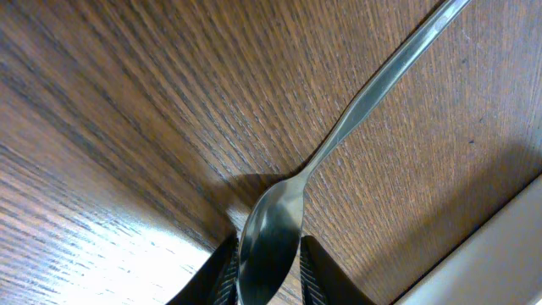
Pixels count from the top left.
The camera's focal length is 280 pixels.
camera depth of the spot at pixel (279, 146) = 9 centimeters
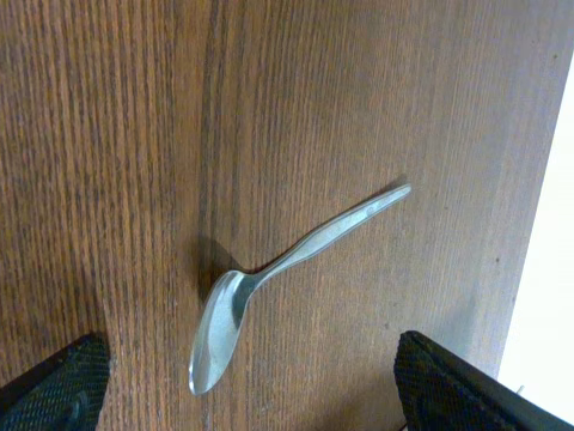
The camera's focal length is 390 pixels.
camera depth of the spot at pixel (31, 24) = 7 centimeters
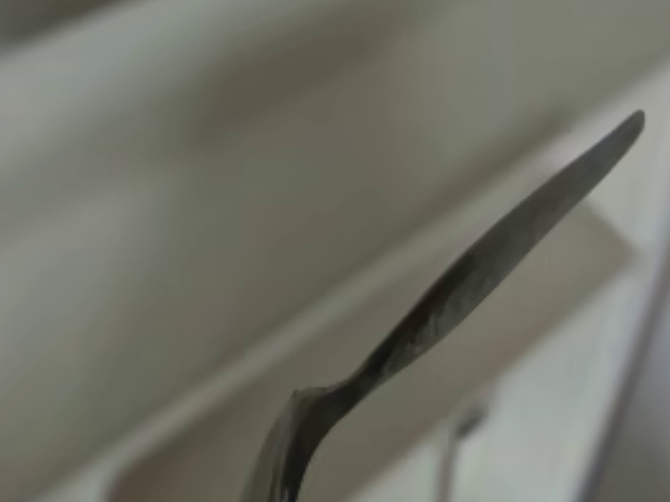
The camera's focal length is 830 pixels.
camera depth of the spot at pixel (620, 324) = 31 centimeters
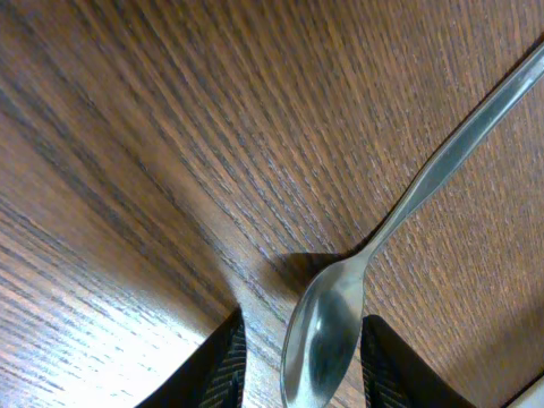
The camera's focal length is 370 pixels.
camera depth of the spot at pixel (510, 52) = 9 centimeters
